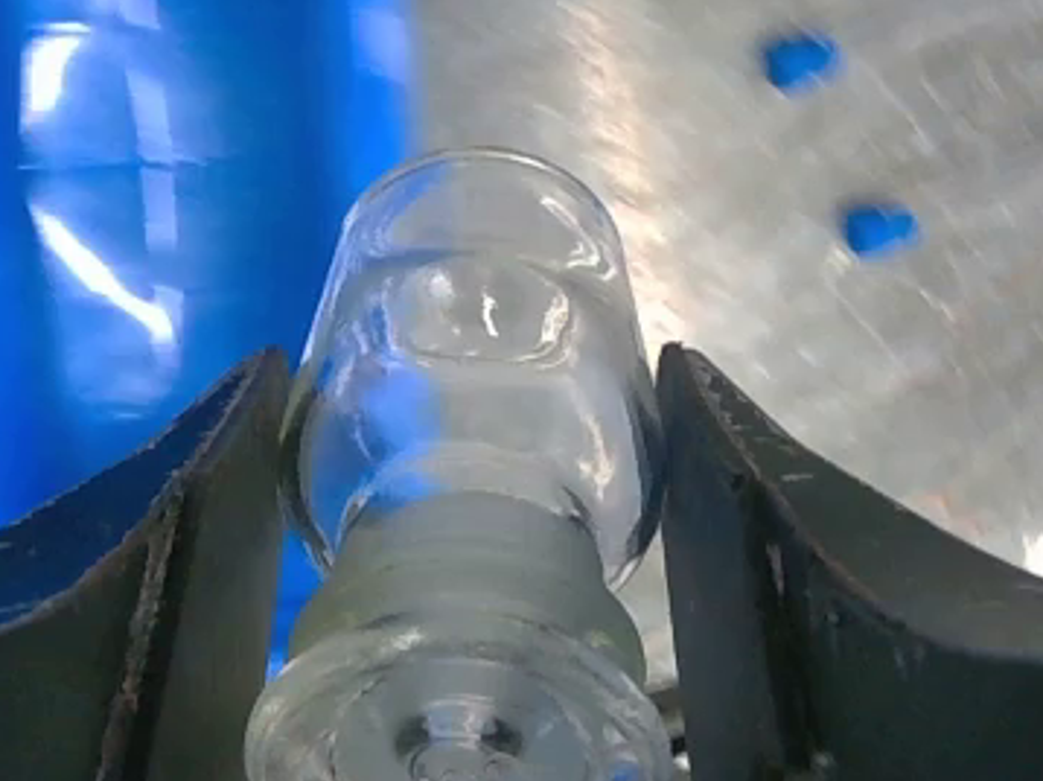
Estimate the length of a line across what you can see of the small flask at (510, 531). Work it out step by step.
Real size ≈ 3.9 cm
Opposite edges: (301, 531), (651, 531)
Size in the image = 651 - 301 = 350 px
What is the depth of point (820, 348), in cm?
33.6
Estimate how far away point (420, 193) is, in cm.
16.2
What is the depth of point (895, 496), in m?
0.353
